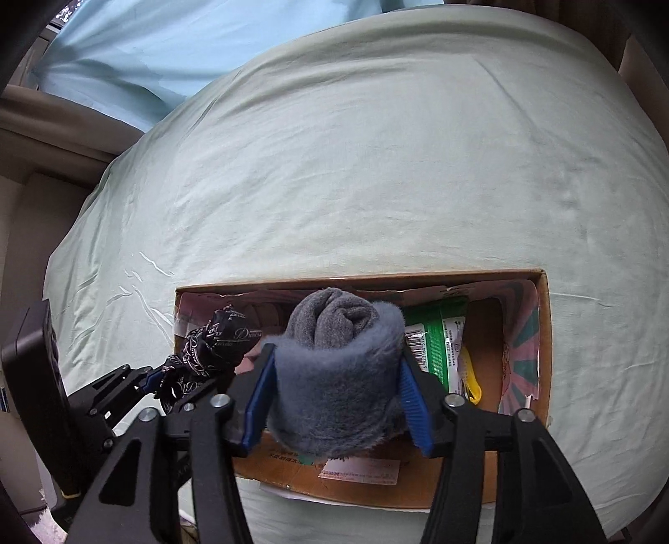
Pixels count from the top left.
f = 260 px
The camera sees the spot at (286, 285) at a depth of 181 mm.
From the lens, the spot at (319, 148) is about 297 mm away.
Of the spot at (404, 464) and the spot at (251, 299), the camera is farther from the spot at (251, 299).
The distance between the camera and the spot at (196, 237) comes out to 353 mm.
